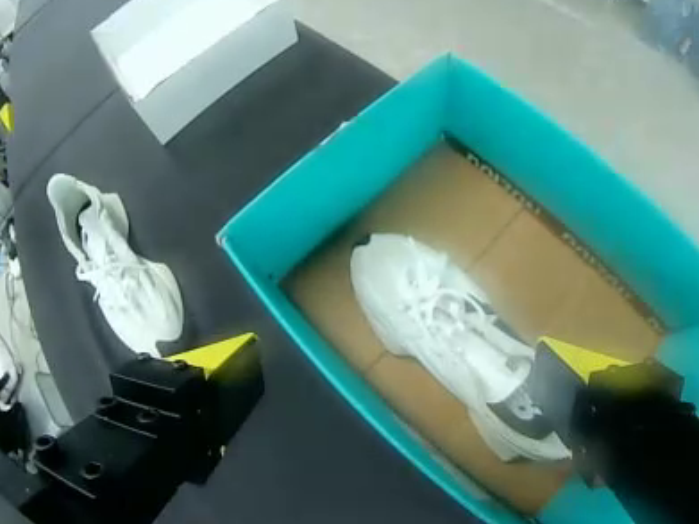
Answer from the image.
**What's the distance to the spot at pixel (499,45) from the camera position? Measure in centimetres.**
149.0 cm

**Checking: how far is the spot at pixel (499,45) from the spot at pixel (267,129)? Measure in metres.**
1.535 m

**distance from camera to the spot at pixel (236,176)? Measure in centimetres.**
49.3 cm

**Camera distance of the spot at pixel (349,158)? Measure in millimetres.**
347 mm

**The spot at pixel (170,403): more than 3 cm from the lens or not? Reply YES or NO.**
YES

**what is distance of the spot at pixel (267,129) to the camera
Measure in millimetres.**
511 mm

